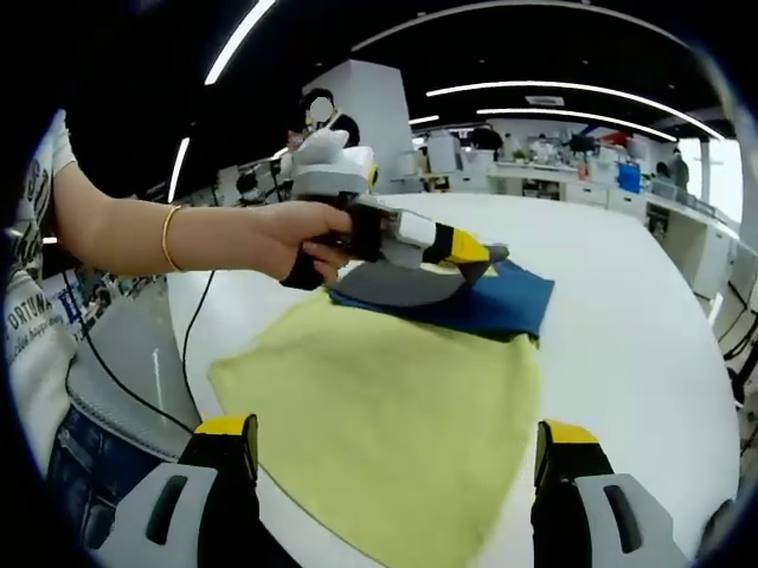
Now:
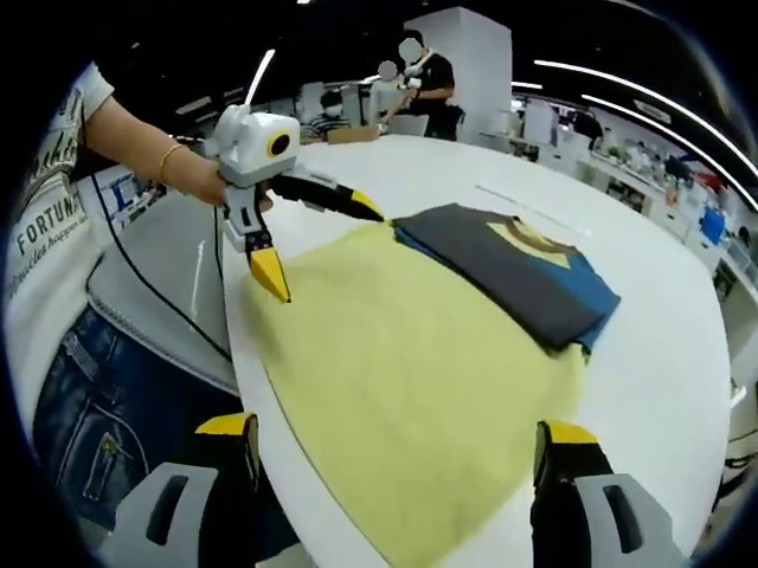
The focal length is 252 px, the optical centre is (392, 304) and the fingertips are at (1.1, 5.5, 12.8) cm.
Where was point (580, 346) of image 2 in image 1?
[526, 335]
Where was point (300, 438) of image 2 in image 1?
[294, 497]
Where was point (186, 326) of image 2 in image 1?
[158, 418]
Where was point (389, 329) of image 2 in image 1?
[347, 382]
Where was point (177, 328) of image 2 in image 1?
[150, 422]
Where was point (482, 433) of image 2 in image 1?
[458, 443]
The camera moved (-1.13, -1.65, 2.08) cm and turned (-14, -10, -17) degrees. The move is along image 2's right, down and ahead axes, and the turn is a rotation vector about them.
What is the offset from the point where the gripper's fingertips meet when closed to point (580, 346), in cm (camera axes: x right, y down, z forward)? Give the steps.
In image 1: (526, 335)
Lens distortion: large, but it has little effect on this depth
With the camera's turn undone = (526, 335) rotated by (14, 10, 17) degrees = (577, 322)
Shift in y = 322 - 346 = -24 px
Pixels from centre = 322 - 304 = 18 px
Depth = (focal length * move down - pixels from centre * move ahead) / shift = (252 * (-1.65) - 18 * 2.08) / (-24) = (-415.8 - 37.44) / (-24) = -453.24 / (-24) = 18.9 cm
Right of the camera ~ 18.0 cm
Down from the camera ~ 4.0 cm
From the fingertips = (right, down, depth) - fingertips = (18.0, 4.0, 18.9) - (1.1, 5.5, 12.8) = (16.9, -1.5, 6.1) cm
Between the fingers? no
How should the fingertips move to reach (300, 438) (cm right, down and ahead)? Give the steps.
In image 1: (294, 497)
Lens distortion: too large to triangulate
Depth by eye ~ 16.0 cm
Right of the camera ~ -6.9 cm
Down from the camera ~ 10.0 cm
From the fingertips = (right, down, depth) - fingertips = (-6.9, 10.0, 16.0) - (1.1, 5.5, 12.8) = (-8.0, 4.5, 3.2) cm
Between the fingers? no
